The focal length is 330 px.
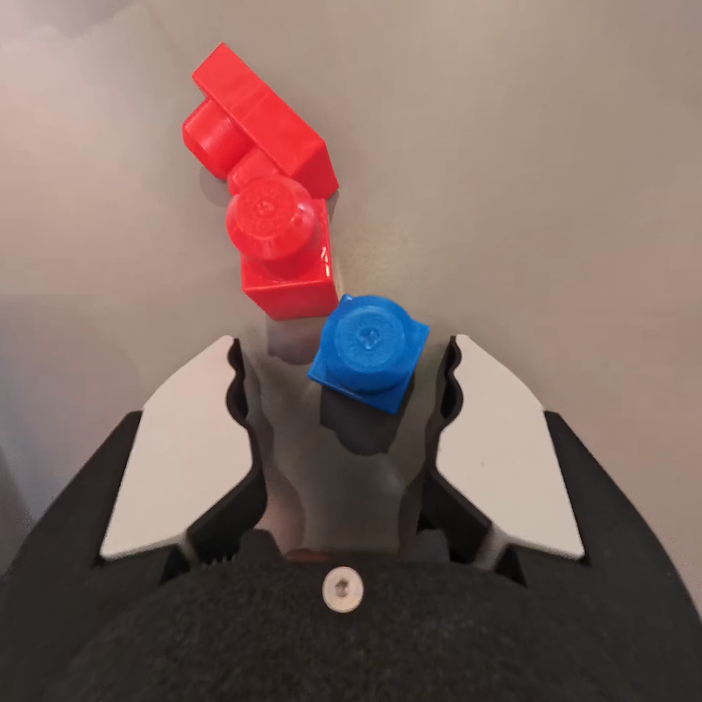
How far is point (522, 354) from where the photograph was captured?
0.141 metres

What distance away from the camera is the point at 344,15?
0.577ft

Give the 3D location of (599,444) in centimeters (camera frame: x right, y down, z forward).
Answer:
(10.0, 3.8, 13.3)

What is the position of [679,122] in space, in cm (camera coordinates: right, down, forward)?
(15.0, -10.4, 15.5)

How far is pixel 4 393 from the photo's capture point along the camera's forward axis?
15.1cm

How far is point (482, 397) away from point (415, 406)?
5.1 cm

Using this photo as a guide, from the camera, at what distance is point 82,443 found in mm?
145

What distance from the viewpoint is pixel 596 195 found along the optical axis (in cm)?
15.2

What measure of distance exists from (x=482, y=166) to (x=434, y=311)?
73 millimetres

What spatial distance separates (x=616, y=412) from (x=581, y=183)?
0.102 meters

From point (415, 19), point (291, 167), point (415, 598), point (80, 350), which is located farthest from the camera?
point (415, 19)

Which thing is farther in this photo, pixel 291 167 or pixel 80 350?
pixel 80 350

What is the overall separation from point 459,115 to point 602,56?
0.241 feet

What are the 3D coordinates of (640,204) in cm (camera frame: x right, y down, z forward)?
(12.8, -6.5, 15.0)

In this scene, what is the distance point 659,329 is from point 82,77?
306 millimetres

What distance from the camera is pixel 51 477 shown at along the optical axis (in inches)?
5.64

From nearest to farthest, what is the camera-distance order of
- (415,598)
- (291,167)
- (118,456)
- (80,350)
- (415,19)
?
(415,598), (118,456), (291,167), (80,350), (415,19)

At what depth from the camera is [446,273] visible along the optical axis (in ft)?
0.490

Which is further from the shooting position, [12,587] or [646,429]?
[646,429]

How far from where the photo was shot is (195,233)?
0.159 metres

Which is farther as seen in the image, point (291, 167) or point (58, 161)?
point (58, 161)

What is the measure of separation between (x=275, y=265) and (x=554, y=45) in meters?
0.183

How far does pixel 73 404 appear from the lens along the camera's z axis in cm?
14.8
